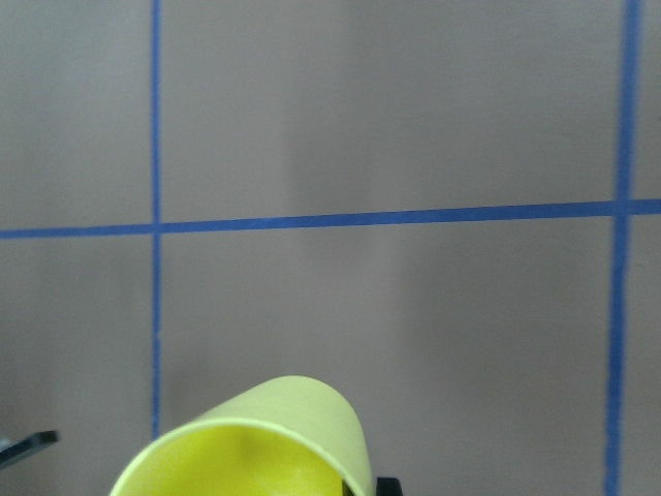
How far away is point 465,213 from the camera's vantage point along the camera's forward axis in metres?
0.355

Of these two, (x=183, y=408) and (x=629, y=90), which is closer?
(x=629, y=90)

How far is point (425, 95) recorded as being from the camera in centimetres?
36.5

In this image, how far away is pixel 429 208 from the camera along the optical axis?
1.197 ft

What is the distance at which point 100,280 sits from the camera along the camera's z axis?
48.7 centimetres

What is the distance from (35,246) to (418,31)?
1.481ft

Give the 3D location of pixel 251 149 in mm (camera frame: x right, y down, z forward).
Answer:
(-70, -86, 420)

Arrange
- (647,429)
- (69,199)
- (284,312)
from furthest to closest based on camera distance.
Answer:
(69,199) > (284,312) > (647,429)

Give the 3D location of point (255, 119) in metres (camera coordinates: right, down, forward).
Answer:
(-0.066, -0.111, 0.419)

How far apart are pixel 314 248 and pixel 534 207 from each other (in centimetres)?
17.2

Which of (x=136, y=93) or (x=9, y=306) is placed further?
(x=9, y=306)

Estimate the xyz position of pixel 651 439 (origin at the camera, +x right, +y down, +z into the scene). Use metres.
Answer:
(0.212, 0.128, 0.314)

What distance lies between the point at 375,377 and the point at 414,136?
0.193 metres

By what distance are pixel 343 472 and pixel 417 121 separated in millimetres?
289

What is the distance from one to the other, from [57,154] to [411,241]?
0.391 metres

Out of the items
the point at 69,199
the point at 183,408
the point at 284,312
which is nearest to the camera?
the point at 284,312

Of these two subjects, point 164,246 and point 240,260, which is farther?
point 164,246

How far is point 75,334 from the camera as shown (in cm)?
50.0

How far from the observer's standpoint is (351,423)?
17.3cm

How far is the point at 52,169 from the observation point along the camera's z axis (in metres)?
0.509

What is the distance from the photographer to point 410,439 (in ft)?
1.222

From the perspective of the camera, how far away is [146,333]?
466 mm

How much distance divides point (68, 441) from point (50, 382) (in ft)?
0.216
